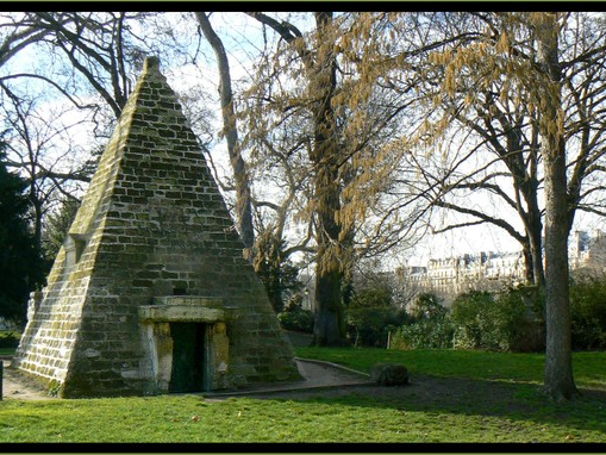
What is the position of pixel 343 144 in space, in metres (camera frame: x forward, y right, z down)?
(12.62, 0.71, -1.46)

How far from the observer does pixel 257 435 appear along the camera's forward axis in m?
8.37

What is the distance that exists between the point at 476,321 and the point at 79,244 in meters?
11.5

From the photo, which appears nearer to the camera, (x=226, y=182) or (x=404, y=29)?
(x=404, y=29)

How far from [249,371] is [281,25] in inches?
413

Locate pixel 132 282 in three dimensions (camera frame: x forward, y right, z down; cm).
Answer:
(1215, -285, 93)

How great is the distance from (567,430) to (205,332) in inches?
242

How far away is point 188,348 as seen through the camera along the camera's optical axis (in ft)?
40.3

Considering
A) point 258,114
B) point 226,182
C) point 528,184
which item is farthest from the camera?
point 226,182

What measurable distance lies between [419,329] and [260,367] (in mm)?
11258

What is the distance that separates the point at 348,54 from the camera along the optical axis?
1026cm

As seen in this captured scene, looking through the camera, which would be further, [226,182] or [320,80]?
[226,182]

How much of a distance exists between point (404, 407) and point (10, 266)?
1863 centimetres

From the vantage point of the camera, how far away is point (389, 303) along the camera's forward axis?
30.6 metres

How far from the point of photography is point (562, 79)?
9.81m

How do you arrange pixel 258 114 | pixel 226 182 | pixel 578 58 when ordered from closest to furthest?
pixel 578 58, pixel 258 114, pixel 226 182

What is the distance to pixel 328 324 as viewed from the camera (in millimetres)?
21643

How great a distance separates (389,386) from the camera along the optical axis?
12.2 m

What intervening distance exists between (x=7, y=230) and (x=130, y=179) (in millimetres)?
14130

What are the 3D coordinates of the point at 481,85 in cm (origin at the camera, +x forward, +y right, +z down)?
(913, 229, -182)

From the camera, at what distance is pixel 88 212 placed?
13.5 meters

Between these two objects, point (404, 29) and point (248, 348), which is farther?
point (248, 348)

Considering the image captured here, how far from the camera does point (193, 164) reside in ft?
43.7
